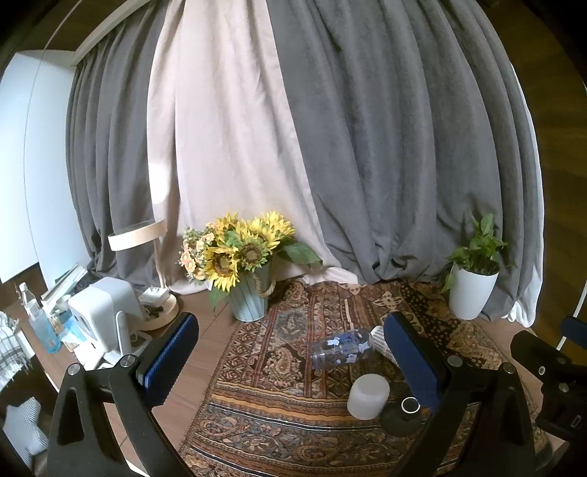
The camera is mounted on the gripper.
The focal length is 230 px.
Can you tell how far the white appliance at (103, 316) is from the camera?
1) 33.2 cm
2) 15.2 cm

1

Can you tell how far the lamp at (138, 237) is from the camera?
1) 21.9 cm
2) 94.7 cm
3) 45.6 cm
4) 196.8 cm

3

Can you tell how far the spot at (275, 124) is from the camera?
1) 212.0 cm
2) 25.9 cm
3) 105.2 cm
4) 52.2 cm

4

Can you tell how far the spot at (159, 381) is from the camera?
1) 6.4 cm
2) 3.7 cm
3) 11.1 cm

1

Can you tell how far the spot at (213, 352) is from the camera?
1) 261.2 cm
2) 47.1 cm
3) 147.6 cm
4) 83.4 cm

2

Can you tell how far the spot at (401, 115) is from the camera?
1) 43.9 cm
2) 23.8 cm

1

